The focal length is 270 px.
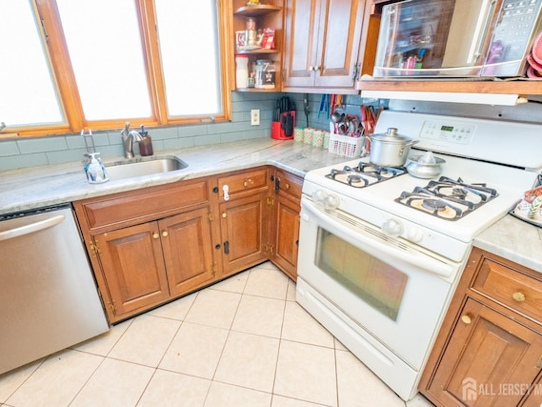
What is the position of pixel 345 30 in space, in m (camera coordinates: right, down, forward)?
(0.40, -0.93, 1.49)

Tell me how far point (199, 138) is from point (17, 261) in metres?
1.32

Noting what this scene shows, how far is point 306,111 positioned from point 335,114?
43 cm

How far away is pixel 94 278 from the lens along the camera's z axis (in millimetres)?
1376

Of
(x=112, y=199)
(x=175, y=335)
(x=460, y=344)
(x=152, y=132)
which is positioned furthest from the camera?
(x=152, y=132)

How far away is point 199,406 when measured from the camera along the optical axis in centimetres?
123

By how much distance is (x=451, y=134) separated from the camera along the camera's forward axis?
55.0 inches

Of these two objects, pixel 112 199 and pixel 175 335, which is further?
pixel 175 335

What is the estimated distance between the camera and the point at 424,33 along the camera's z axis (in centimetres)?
123

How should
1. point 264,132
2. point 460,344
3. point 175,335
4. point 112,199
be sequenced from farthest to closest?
point 264,132
point 175,335
point 112,199
point 460,344

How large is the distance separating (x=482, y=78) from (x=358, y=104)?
2.70 feet

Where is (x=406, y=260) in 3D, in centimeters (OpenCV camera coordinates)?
(50, 21, 103)

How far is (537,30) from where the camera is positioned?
97 centimetres

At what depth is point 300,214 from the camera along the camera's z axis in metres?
1.56

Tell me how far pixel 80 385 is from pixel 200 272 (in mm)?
810

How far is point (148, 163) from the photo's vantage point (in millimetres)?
1798

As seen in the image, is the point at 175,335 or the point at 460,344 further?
the point at 175,335

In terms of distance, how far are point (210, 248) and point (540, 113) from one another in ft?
5.76

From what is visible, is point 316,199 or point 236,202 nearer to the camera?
point 316,199

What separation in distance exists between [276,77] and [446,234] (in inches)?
60.7

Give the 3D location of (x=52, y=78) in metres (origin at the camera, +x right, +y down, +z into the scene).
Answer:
(-1.25, -0.71, 1.49)

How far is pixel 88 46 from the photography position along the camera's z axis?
1548 millimetres

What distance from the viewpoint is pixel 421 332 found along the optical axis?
1.10 meters
